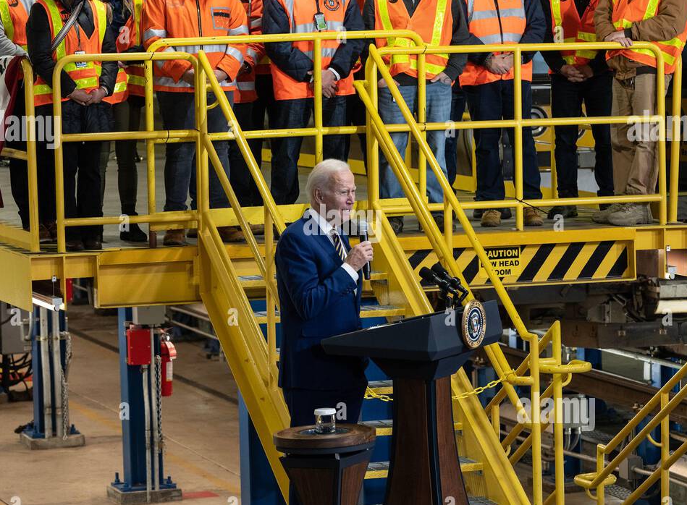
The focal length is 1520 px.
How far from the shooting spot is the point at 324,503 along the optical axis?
666 centimetres

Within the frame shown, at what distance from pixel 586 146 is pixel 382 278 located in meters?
4.23

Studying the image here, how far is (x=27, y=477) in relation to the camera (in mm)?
15841

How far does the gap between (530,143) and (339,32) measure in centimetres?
183

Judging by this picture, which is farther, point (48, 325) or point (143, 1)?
point (48, 325)

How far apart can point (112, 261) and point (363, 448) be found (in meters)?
2.77

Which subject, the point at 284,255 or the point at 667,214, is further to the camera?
the point at 667,214

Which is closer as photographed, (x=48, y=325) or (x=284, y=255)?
(x=284, y=255)

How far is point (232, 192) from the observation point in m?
8.32

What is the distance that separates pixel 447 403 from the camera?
7025 mm

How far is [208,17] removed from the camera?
31.3ft

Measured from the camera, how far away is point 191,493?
1508cm

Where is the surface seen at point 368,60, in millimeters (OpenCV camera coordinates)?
(155, -1179, 9340)

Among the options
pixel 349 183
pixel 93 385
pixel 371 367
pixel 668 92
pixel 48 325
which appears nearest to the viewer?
pixel 349 183

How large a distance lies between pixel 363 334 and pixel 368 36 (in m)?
3.13

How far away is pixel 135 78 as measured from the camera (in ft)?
33.7

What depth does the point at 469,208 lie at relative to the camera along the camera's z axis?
9923mm

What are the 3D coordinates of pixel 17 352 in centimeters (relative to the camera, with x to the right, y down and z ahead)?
(-405, 124, 1887)

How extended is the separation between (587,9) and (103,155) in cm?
379

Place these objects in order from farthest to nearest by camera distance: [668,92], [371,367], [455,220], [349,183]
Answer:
[668,92]
[455,220]
[371,367]
[349,183]

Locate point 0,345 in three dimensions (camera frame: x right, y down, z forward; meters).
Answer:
(-4.24, 1.15, 18.79)

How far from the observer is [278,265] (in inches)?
284

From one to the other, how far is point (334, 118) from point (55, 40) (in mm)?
1951
